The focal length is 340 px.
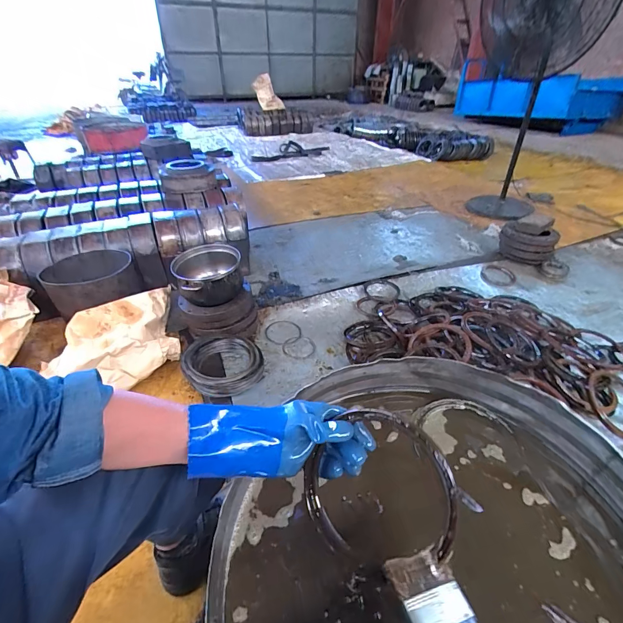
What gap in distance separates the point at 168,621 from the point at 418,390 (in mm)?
619

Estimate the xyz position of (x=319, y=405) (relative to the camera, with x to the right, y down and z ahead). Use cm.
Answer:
(1.1, 12.3, 44.6)

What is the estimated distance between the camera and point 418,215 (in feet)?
7.080

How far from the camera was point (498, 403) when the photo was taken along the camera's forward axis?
606 millimetres

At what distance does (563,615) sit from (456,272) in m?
1.279

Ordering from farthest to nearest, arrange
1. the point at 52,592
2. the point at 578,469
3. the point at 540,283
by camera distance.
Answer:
the point at 540,283 → the point at 578,469 → the point at 52,592

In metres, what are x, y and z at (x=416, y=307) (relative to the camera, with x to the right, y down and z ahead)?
(0.400, -0.016, 1.305)

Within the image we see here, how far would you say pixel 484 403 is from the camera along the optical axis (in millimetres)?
621

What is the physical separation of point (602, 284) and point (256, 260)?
1.584 m

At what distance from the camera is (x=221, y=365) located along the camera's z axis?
106.5 cm

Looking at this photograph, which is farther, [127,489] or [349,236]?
[349,236]

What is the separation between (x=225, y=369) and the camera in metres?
1.036

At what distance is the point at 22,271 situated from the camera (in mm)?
1246

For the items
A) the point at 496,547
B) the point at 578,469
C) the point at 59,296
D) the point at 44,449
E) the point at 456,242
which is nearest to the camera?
the point at 44,449

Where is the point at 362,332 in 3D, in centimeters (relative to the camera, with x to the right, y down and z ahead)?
(17.0, 7.2, 114.9)

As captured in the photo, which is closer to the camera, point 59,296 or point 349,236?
point 59,296

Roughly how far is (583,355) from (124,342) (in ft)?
4.442

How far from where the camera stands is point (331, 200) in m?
2.367

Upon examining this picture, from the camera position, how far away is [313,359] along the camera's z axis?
1.092m

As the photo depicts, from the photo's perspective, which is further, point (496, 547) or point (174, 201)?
point (174, 201)

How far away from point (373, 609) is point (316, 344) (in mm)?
778

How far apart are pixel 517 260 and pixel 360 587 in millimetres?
1686

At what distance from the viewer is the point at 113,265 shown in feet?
3.860
